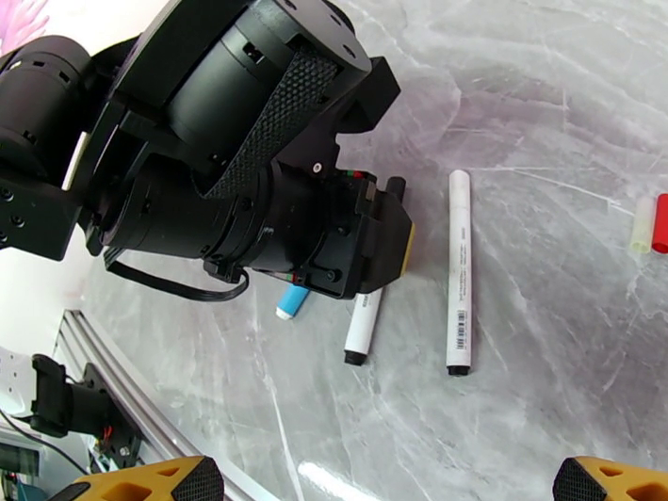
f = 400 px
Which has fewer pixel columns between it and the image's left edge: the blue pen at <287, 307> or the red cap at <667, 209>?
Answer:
the blue pen
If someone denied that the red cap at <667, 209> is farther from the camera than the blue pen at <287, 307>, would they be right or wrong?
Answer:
right
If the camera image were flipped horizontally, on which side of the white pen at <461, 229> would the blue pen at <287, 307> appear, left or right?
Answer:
right
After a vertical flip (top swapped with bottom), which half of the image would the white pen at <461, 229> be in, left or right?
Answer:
right
